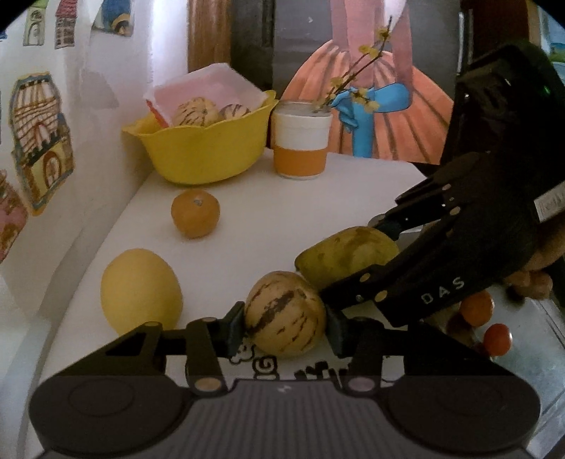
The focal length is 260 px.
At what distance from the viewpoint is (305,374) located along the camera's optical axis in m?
0.139

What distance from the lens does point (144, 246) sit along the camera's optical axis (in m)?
0.229

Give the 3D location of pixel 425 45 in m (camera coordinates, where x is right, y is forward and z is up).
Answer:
(0.418, 0.518, 0.590)

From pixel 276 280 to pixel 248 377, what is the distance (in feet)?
0.198

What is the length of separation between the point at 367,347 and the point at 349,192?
11.10 inches

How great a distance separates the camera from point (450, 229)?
0.102 m

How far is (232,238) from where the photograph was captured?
9.67 inches

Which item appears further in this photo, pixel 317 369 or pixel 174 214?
pixel 174 214

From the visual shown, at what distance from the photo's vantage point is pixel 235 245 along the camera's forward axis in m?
0.236

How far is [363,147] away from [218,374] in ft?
2.511

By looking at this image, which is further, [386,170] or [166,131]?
[386,170]

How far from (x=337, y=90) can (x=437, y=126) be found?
2.043ft

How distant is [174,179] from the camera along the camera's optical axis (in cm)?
31.2

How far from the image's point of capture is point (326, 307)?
0.449 ft

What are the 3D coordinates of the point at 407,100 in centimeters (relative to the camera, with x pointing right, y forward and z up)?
(36.6, 63.0, 42.9)

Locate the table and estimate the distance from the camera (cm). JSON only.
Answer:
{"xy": [268, 211], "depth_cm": 28.6}

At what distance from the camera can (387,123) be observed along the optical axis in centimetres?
66.9

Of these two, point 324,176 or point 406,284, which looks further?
point 324,176
